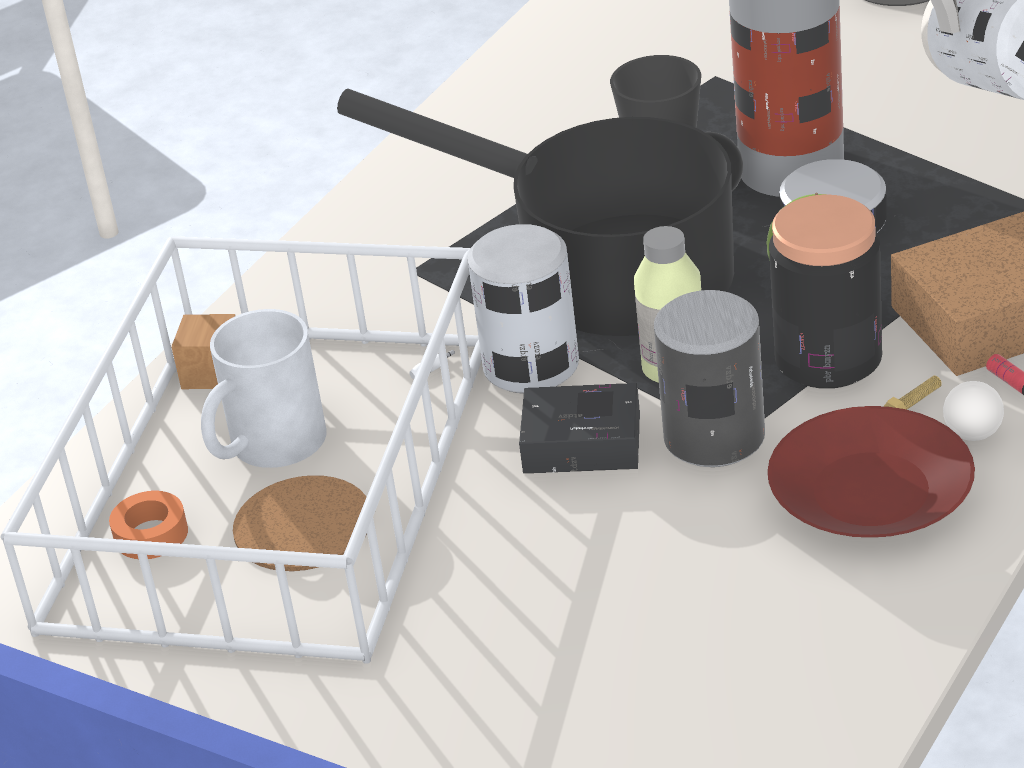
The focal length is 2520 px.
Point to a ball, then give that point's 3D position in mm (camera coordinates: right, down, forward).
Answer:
(973, 410), at (327, 19, 1786)

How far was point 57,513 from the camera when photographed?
1.859 meters

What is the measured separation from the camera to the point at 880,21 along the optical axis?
2297 millimetres

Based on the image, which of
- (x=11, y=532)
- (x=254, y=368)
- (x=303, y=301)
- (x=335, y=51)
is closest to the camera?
(x=11, y=532)

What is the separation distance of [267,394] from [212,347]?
0.054 meters

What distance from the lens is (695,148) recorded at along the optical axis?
2.014 metres

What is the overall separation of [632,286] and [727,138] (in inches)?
8.32

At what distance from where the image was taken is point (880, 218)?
6.627ft

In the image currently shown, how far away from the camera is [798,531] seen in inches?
69.16

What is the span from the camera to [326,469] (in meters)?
1.866

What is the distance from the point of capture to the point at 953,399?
5.892 ft

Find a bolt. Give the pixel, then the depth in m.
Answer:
(915, 394), 1.845 m

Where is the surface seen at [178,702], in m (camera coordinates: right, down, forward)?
(-0.223, 0.213, 1.686)

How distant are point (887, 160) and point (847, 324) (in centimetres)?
31.9

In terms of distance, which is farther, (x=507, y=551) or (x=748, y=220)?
(x=748, y=220)

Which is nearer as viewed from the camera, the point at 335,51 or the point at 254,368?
the point at 254,368

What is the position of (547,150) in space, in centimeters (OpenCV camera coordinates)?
(2.8, -18.7, 201.7)

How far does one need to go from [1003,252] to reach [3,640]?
0.790 metres

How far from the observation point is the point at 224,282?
3.585 m
